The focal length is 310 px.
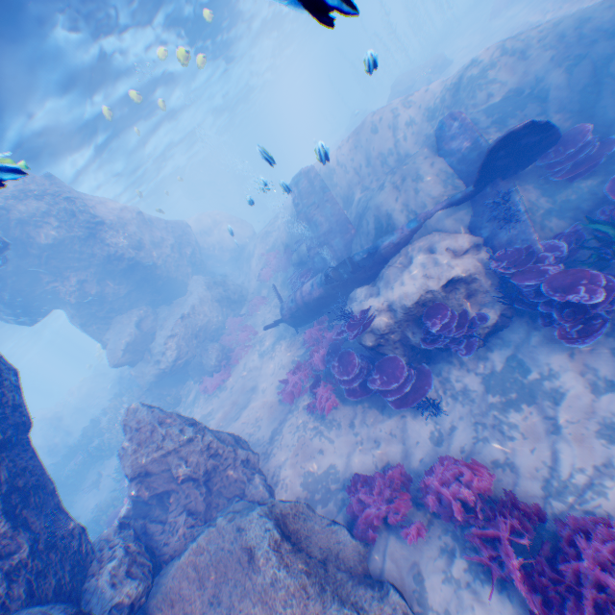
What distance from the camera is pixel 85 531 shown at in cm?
619

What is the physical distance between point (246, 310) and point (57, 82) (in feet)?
44.6

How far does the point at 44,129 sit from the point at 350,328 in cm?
1595

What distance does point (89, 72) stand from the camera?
13125mm

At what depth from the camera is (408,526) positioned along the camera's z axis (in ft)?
20.0

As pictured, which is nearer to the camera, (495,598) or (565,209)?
(495,598)

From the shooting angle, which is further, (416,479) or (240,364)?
(240,364)

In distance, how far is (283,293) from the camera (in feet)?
60.8

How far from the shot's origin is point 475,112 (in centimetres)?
980

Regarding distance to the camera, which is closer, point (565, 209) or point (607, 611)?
point (607, 611)

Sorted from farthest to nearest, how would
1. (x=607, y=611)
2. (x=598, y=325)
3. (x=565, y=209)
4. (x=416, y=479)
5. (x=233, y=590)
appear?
(x=565, y=209), (x=416, y=479), (x=598, y=325), (x=233, y=590), (x=607, y=611)

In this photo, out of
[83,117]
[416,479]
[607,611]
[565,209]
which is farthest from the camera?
[83,117]

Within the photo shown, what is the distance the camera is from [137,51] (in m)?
14.8

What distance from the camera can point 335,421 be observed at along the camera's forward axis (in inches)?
368

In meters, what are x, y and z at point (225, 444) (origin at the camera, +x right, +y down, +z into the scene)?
(-2.32, 3.87, 8.69)

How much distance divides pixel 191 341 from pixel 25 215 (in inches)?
357

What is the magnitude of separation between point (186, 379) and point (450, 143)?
57.3ft

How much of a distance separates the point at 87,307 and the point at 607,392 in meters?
21.1

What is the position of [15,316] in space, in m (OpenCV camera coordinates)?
(-14.57, 0.46, 15.36)

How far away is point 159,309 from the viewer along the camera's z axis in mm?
18625

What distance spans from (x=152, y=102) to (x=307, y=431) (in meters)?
22.7

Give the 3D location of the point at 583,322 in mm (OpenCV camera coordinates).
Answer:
(5387, 290, 5996)

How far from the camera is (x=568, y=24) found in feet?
27.5
